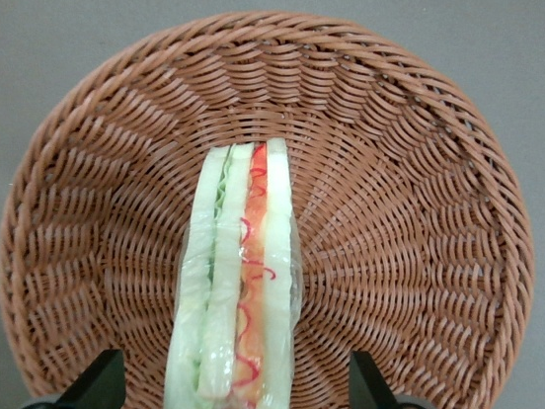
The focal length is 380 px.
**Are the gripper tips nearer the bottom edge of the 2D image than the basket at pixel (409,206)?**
yes

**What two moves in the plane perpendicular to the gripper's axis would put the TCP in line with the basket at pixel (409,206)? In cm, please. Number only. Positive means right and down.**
(10.2, -5.6)

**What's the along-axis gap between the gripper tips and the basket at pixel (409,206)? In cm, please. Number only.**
8.8

